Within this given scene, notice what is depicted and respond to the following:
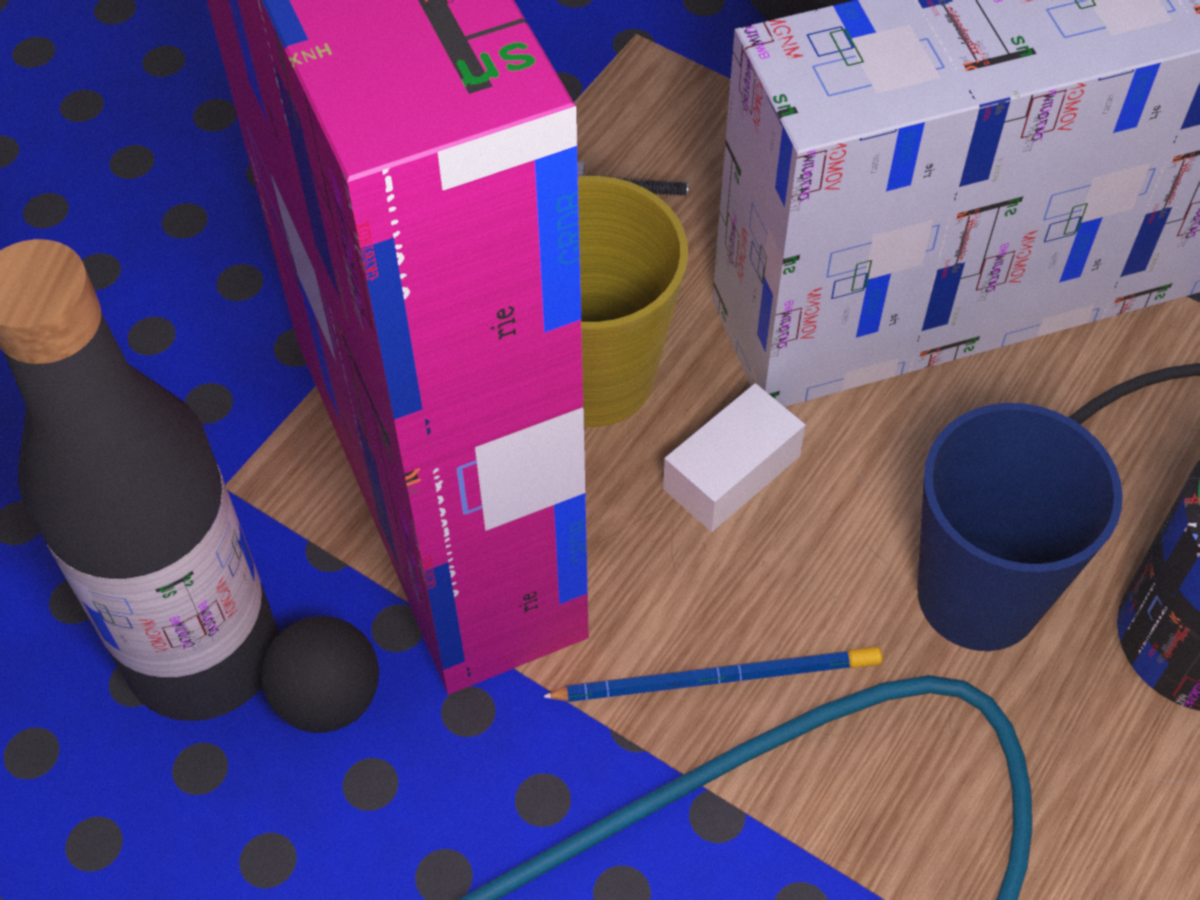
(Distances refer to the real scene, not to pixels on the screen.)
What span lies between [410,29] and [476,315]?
7.9 cm

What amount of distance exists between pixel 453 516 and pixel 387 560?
14.3cm

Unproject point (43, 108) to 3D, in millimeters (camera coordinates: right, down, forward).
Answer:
(-262, -161, 814)

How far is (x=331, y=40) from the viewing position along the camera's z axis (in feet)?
1.40

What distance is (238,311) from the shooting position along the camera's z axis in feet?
2.46

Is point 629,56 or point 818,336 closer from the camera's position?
point 818,336

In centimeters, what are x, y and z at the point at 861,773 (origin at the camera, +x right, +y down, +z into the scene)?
(9.6, 11.9, 63.6)

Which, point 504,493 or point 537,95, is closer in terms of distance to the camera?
point 537,95

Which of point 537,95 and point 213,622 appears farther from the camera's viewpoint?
point 213,622

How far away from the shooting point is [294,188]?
52.3 centimetres

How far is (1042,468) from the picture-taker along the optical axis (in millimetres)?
638

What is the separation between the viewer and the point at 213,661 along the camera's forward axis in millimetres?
616

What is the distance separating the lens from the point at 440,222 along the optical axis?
429 millimetres

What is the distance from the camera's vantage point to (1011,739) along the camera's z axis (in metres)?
0.64

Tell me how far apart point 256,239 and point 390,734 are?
24.8 centimetres

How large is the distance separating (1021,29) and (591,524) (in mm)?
248

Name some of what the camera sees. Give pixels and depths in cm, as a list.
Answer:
- block [733,457]: 68.1 cm
- ball [320,674]: 61.5 cm

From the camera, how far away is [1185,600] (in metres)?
0.60
